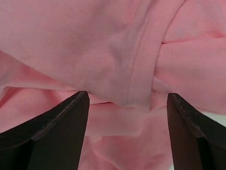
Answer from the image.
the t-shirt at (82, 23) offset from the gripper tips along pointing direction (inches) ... 1
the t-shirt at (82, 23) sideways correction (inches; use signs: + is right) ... -1
